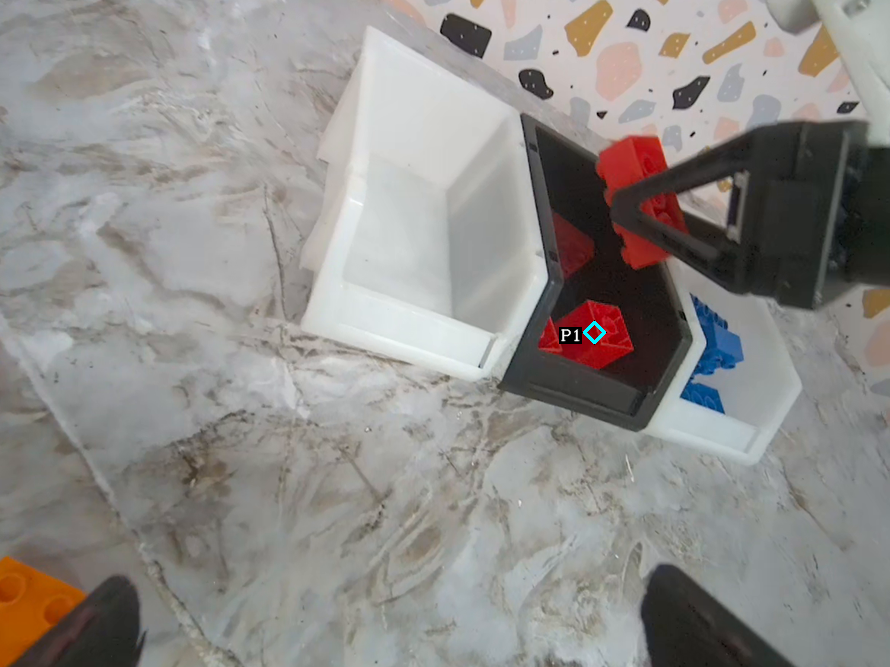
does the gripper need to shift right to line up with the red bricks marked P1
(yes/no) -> yes
